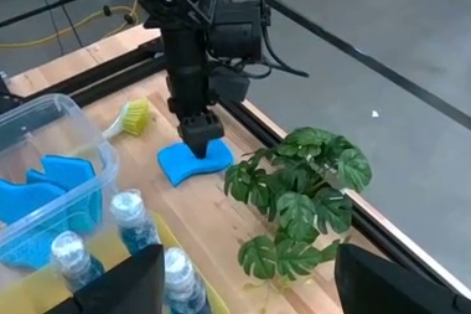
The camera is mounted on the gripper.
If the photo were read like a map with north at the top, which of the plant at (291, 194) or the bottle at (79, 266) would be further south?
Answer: the bottle
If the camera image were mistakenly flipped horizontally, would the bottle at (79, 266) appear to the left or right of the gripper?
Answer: right
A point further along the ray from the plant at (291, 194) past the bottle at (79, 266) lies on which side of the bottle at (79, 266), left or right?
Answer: left
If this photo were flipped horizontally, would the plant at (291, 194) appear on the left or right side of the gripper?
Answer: left
